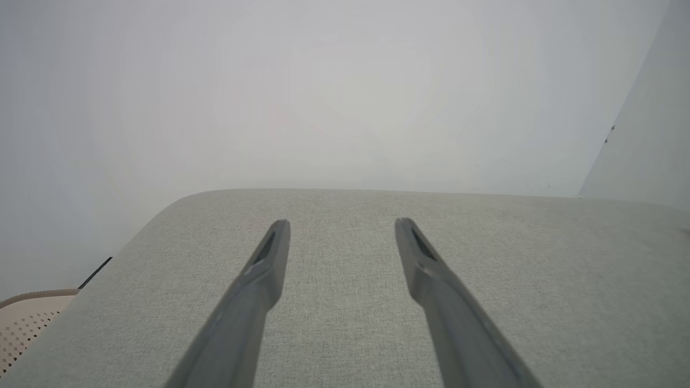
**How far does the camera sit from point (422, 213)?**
42.0 cm

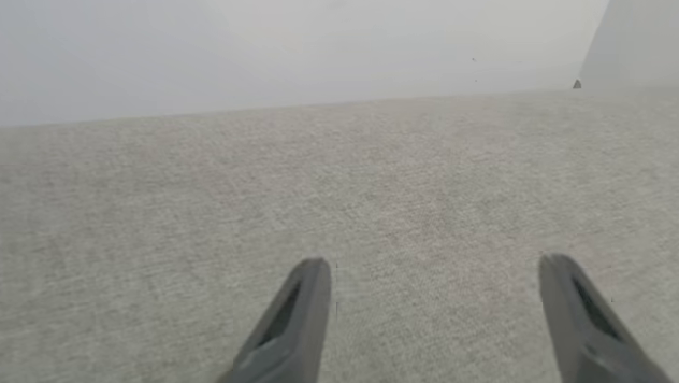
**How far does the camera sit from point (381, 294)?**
16.0 cm

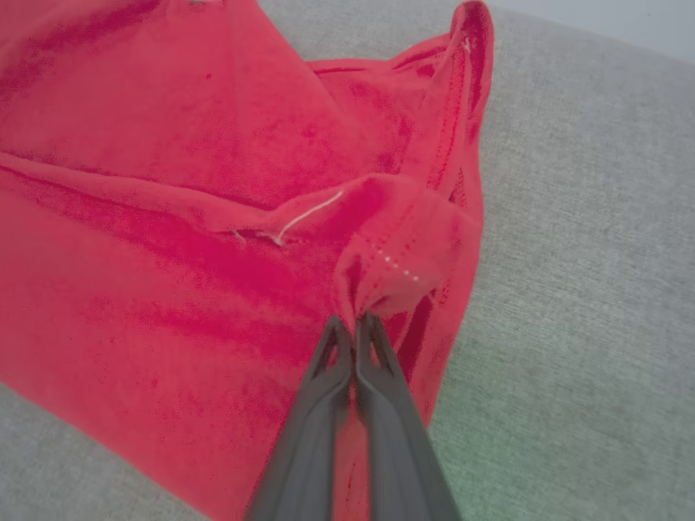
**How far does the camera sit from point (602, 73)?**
19.8 cm

